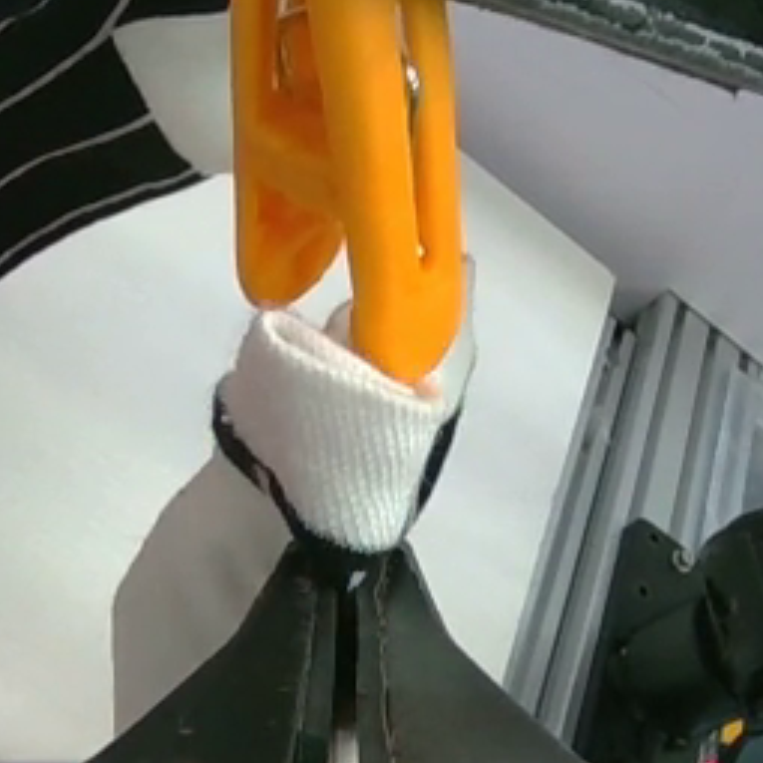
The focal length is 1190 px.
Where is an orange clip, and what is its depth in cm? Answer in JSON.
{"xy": [339, 46], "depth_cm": 10.3}
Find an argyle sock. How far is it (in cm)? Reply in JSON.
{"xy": [19, 82], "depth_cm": 21.3}
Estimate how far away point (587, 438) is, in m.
0.724
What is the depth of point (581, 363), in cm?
72.7
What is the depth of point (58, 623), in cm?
46.0
